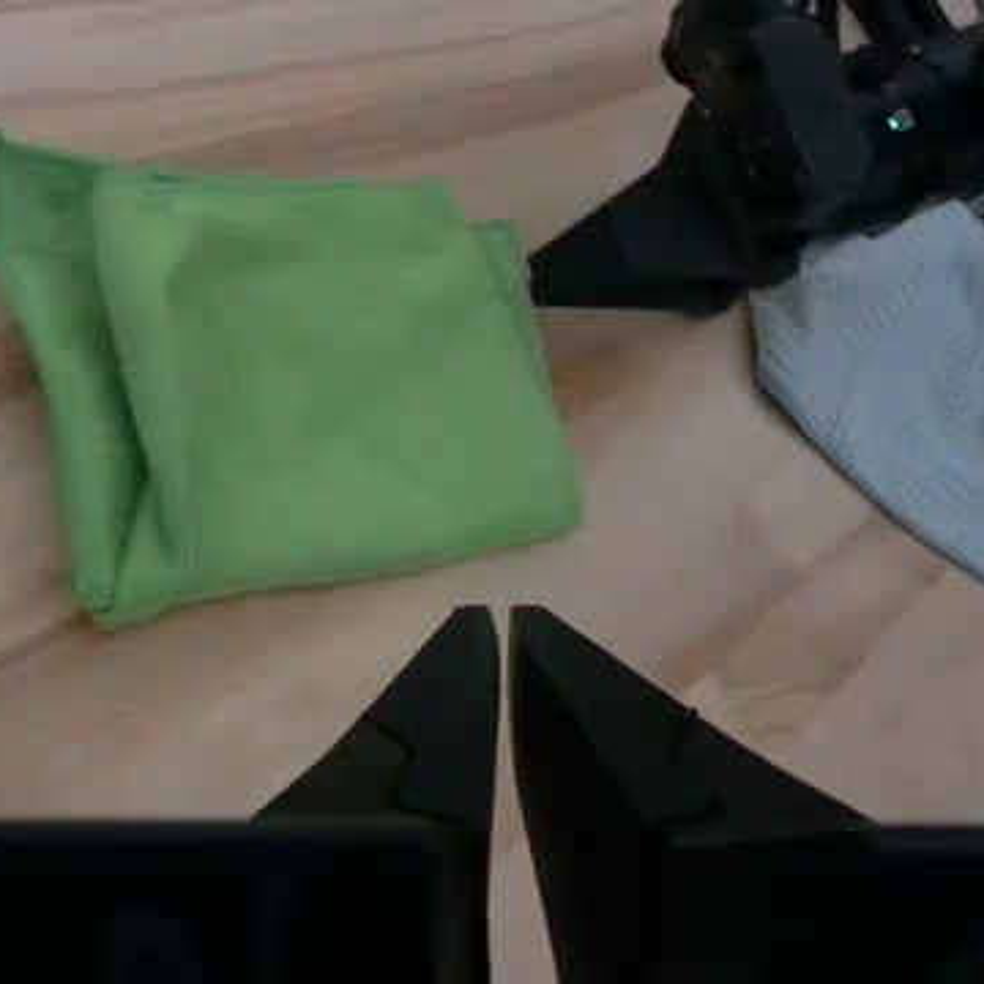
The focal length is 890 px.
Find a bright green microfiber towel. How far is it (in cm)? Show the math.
Position in the image: (285, 340)
Opposite edges: (244, 180), (333, 580)
Span in the image = √((333 - 244)² + (580 - 180)²) = 410 px
True span ≈ 14.3 cm
Depth = focal length × true span / span in the image = 890 × 14.3 / 410 = 31.0 cm
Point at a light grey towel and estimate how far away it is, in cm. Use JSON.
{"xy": [927, 378], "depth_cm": 49.3}
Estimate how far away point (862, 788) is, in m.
0.386
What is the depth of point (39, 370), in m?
0.254
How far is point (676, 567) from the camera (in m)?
0.377
